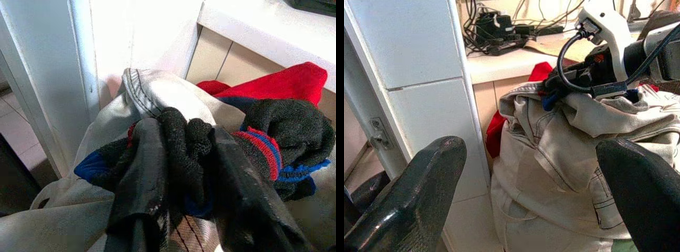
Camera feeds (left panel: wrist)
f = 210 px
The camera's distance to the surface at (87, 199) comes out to 11.4 cm.
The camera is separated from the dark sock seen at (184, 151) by 7.4 cm.
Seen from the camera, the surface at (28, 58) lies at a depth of 25.3 cm.
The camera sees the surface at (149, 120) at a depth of 9.2 cm.
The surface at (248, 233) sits 5.9 cm from the camera.
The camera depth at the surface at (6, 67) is 28.5 cm.
